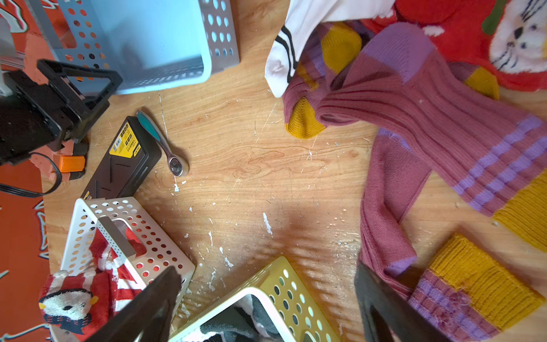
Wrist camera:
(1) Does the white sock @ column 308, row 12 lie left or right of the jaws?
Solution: right
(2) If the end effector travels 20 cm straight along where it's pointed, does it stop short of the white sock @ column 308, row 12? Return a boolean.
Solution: false
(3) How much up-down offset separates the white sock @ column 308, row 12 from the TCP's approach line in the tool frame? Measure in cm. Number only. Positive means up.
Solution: +12.3
